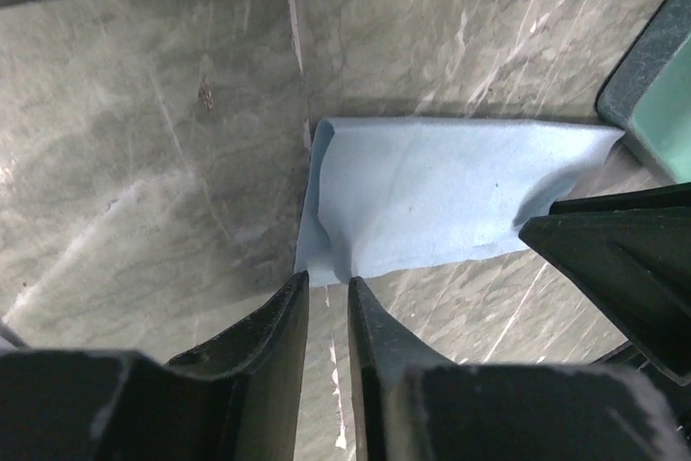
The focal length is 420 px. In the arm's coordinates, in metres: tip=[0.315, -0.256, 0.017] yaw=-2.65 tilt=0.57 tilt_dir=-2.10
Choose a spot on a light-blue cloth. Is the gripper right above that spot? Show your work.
Light-blue cloth: at (429, 186)
Where the gripper would land: (321, 272)
Error right in the image ≈ 0.042 m
Error up in the image ≈ 0.027 m
Image right, in the arm's axes = (cos(yaw), sin(yaw)) = (cos(-2.65), sin(-2.65)) = (-0.882, -0.472)
Image up, in the arm's axes = (-sin(yaw), cos(yaw)) = (0.472, -0.882)
Move = error right × image right + error up × image up = 0.042 × (-0.882, -0.472) + 0.027 × (0.472, -0.882) = (-0.024, -0.044) m
Target = tip + move = (0.315, -0.256) + (-0.024, -0.044) = (0.291, -0.300) m
Length of the move = √((-0.024)² + (-0.044)²) = 0.050 m
Lined up (within 0.02 m)? 0.050 ≥ 0.02, so no
